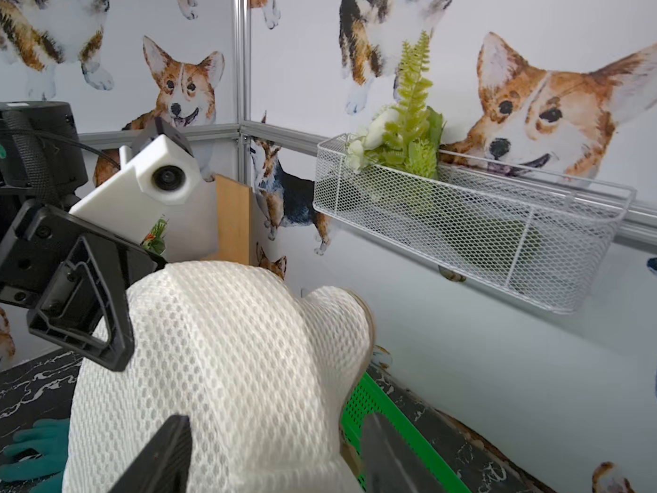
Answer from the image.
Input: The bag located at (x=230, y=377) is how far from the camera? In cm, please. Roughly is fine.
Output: It's 13 cm away.
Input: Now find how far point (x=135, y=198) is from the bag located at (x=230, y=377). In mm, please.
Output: About 150 mm apart.
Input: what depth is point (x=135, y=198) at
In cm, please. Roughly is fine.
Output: I'd say 21 cm.
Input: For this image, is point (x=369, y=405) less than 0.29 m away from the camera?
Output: No.
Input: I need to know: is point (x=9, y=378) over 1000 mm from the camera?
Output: No.
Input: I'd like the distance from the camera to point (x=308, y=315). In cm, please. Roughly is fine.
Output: The depth is 16 cm.
